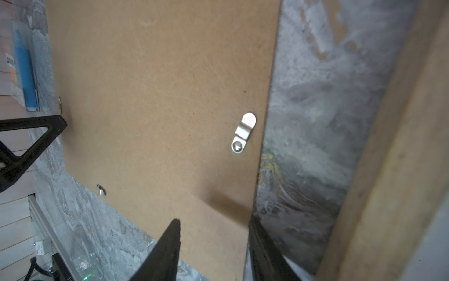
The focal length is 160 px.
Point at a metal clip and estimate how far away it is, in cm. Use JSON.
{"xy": [245, 127], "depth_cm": 8.8}
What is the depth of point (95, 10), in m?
0.14
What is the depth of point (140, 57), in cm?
12.0
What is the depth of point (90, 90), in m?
0.17
